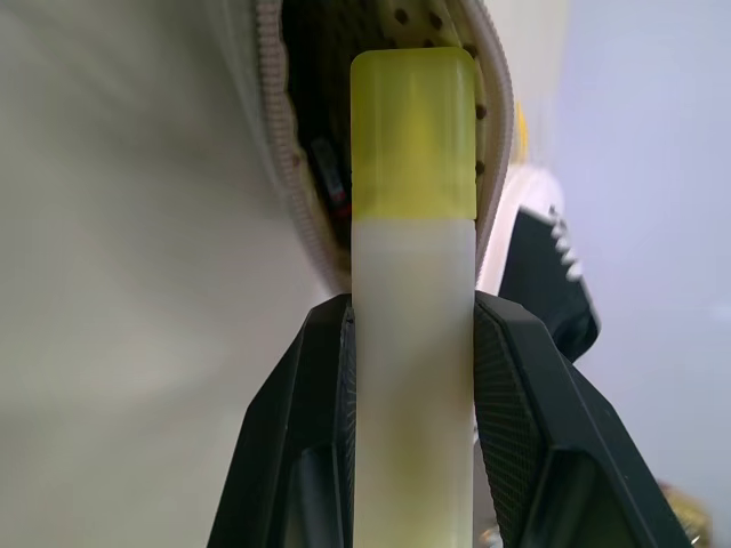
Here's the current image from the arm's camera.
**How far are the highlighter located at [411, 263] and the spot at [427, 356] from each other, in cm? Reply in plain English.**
1.8cm

